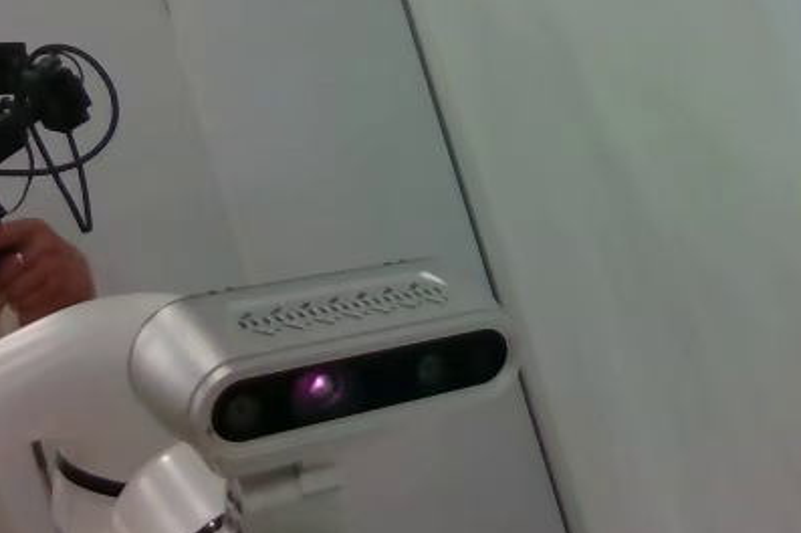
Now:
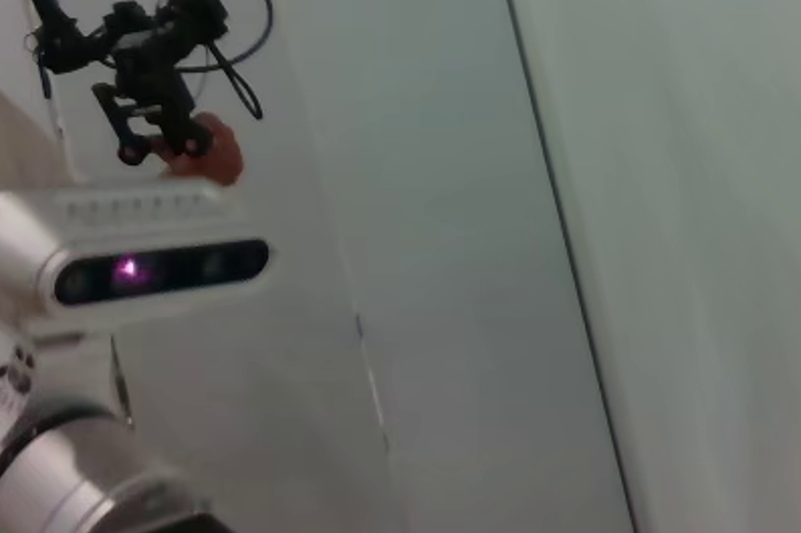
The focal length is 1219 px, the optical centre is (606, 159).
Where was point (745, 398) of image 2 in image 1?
[672, 410]
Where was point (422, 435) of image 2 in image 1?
[353, 476]
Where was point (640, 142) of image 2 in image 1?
[552, 165]
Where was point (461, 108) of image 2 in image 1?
[371, 144]
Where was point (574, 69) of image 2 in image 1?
[482, 98]
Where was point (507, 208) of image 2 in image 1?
[425, 241]
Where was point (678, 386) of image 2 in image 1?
[607, 404]
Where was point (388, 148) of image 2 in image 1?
[300, 189]
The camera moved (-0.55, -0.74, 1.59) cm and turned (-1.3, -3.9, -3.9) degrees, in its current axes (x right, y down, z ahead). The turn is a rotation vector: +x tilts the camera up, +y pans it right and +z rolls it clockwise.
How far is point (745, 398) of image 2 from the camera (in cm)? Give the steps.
Match in image 1: (672, 410)
Lens distortion: small
Without the rotation = (672, 410) rotated by (1.3, 3.9, 3.9) degrees = (739, 389)
Parallax in y = 389 - 398 = -9 px, too small to triangulate
Depth by eye ≈ 132.6 cm
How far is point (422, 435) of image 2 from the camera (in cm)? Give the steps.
Match in image 1: (353, 476)
Lens distortion: small
Without the rotation = (353, 476) rotated by (1.3, 3.9, 3.9) degrees = (420, 428)
Parallax in y = 428 - 435 = -7 px, too small to triangulate
Depth by eye ≈ 174.1 cm
